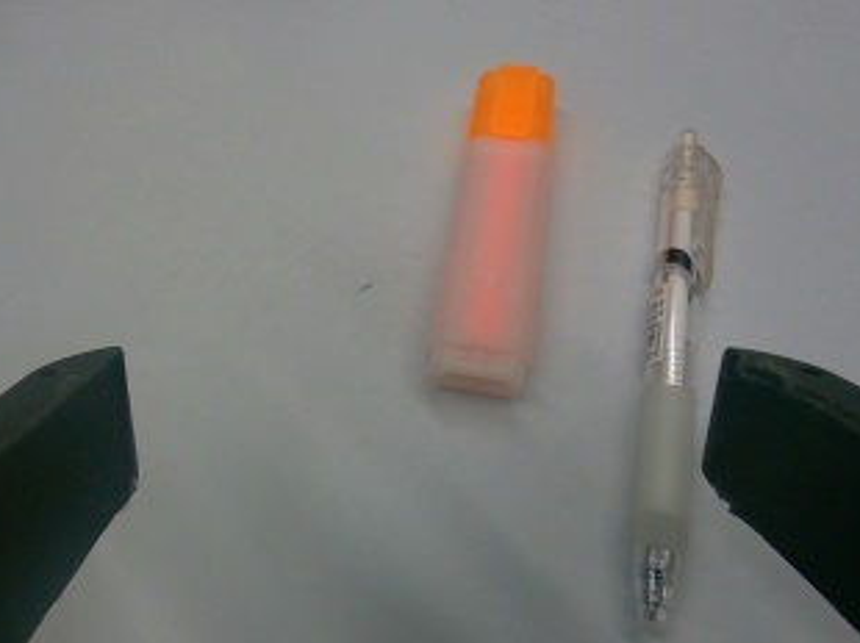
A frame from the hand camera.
How broad is the highlighter?
26 millimetres

